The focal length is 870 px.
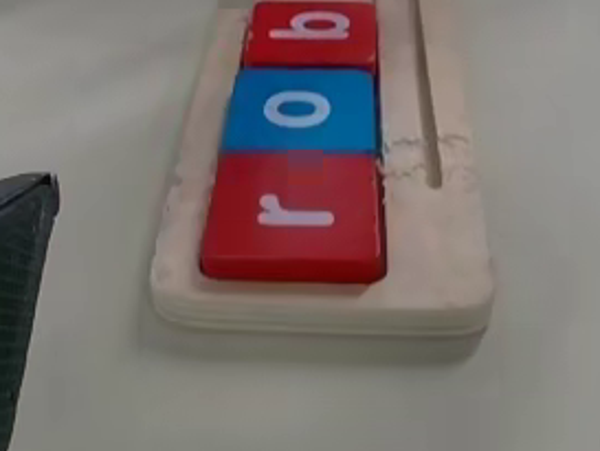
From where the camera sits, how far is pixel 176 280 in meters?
0.14

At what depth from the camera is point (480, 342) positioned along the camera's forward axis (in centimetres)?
13.5

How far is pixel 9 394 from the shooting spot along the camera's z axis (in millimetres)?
85

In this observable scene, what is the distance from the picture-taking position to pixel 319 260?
138 mm

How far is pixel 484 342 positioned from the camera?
0.13 meters

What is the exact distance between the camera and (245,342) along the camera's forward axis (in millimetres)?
139

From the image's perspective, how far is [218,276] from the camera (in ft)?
0.46
